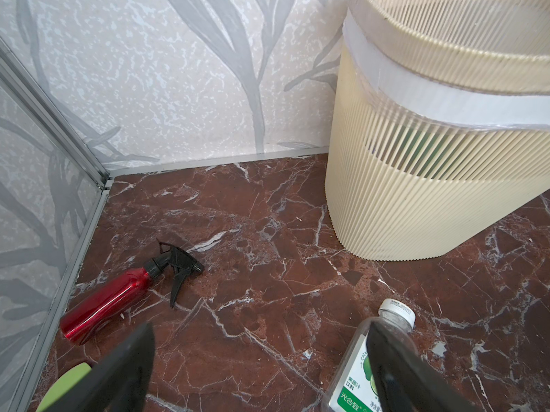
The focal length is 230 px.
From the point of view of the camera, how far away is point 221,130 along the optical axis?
1.653 ft

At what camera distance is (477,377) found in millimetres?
304

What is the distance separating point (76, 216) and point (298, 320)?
500 millimetres

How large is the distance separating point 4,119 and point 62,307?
307 mm

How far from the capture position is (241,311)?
345 millimetres

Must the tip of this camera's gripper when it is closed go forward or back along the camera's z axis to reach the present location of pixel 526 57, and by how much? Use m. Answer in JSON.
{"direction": "forward", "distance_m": 0.040}

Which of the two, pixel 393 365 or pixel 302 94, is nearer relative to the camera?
pixel 393 365

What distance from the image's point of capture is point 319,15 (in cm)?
37.4

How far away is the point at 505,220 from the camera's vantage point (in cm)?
42.7

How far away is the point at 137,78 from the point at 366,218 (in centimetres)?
43.8

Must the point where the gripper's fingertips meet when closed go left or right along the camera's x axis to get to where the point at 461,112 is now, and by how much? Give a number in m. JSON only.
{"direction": "right", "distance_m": 0.133}

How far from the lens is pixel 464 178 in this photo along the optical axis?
0.215 m

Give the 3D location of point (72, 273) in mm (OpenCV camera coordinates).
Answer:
(-368, 114, 394)

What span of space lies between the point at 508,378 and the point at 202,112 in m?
0.598

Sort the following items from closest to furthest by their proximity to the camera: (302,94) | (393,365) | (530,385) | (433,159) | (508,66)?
(393,365) → (508,66) → (433,159) → (530,385) → (302,94)

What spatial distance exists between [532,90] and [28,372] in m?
0.646

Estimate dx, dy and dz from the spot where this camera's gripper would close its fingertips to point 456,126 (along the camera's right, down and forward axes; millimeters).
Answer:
(136, -104, 80)

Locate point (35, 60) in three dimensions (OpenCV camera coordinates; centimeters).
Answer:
(-39.0, -22.2, 35.0)

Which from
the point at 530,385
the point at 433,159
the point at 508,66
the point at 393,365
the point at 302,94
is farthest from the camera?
the point at 302,94

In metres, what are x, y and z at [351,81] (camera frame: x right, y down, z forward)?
(0.079, -0.122, 0.248)

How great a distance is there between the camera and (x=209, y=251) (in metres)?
0.399

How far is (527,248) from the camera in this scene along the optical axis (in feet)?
1.309

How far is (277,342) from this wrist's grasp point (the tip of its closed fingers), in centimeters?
26.2

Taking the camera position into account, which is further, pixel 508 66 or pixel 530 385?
pixel 530 385

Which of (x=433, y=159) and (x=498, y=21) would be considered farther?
(x=498, y=21)

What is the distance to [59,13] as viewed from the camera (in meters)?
0.315

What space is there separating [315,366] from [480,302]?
25.5 cm
